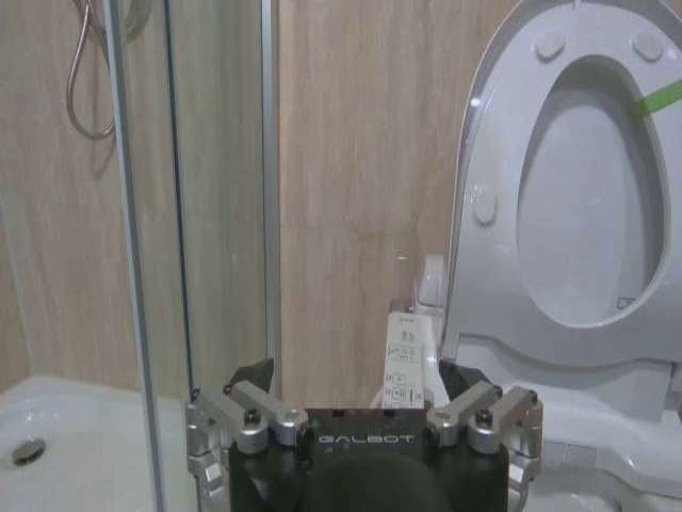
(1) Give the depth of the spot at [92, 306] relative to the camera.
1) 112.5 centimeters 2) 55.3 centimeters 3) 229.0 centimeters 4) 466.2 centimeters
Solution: 1
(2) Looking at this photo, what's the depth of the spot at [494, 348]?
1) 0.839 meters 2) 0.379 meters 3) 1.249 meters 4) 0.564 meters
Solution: 4
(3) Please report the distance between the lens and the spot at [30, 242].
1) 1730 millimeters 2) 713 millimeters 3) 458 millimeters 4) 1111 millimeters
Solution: 4
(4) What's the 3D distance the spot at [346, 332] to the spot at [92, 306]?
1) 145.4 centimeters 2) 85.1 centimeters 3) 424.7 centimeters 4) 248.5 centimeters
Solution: 2
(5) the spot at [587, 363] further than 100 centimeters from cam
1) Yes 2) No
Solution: 2
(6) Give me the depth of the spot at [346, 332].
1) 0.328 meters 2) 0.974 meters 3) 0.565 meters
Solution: 2
